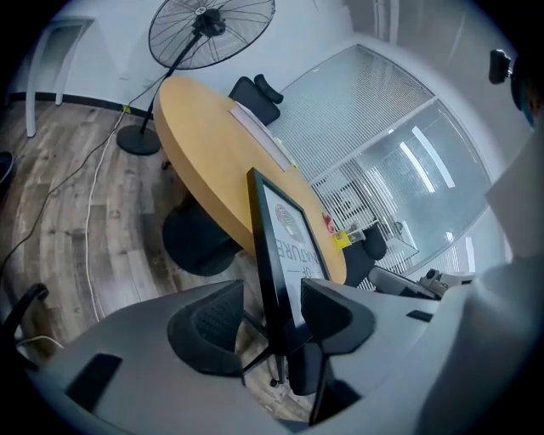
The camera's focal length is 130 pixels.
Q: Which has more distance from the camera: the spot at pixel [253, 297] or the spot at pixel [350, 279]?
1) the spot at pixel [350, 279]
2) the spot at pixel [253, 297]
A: 2) the spot at pixel [253, 297]
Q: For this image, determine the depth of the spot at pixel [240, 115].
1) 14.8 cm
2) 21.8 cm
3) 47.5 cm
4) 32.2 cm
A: 4) 32.2 cm
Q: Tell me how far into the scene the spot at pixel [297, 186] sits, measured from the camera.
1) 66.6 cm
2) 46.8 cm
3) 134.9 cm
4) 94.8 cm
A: 2) 46.8 cm
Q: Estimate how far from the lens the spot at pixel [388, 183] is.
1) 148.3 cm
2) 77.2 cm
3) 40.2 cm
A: 2) 77.2 cm
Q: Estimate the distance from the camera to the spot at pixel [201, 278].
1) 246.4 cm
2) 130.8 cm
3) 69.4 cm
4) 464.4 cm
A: 3) 69.4 cm
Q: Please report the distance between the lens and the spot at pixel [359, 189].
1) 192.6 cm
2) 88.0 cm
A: 2) 88.0 cm
